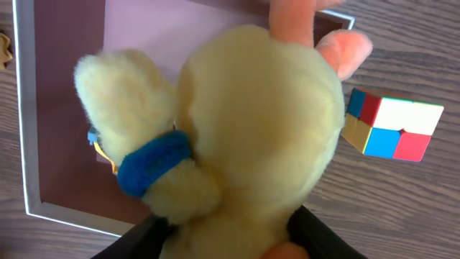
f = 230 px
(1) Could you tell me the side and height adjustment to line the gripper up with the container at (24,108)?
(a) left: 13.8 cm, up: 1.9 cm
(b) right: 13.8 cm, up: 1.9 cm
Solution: a
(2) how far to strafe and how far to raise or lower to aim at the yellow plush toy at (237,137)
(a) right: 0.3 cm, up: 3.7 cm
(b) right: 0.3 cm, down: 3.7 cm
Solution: a
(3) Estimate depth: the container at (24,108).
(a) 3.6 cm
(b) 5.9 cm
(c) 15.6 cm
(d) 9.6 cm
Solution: c
